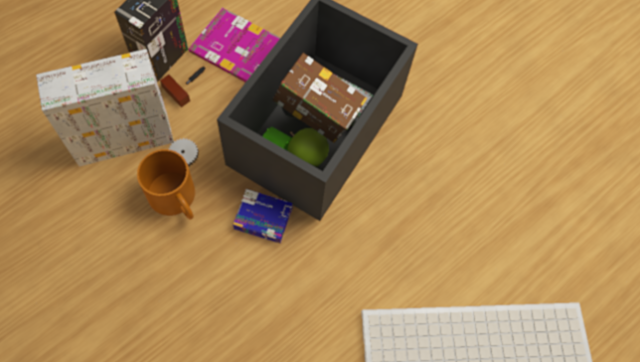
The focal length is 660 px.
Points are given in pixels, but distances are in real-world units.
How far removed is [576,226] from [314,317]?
0.487 m

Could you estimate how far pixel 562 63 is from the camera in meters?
1.307

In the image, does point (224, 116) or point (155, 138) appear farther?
point (155, 138)

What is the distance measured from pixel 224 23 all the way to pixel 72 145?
1.286 ft

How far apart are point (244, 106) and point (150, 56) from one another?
0.745 feet

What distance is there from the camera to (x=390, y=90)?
3.588 feet

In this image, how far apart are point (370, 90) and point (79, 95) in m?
0.535

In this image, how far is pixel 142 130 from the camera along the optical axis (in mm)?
1125

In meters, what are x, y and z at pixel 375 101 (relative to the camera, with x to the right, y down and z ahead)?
(0.088, -0.126, 1.055)

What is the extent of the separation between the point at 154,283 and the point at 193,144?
25.7 centimetres

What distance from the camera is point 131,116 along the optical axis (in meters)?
1.075

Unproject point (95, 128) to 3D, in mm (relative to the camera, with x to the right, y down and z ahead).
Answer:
(-369, -86, 1074)

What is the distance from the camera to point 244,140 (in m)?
1.036

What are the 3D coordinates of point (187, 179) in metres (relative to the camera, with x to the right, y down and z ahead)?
(-0.217, -0.002, 1.075)

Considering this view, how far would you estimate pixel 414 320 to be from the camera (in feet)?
3.527

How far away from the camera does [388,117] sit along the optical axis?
1.239 m

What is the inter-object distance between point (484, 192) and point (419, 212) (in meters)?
0.125

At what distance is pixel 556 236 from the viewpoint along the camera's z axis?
1.161 meters

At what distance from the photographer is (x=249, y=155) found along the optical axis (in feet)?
3.535
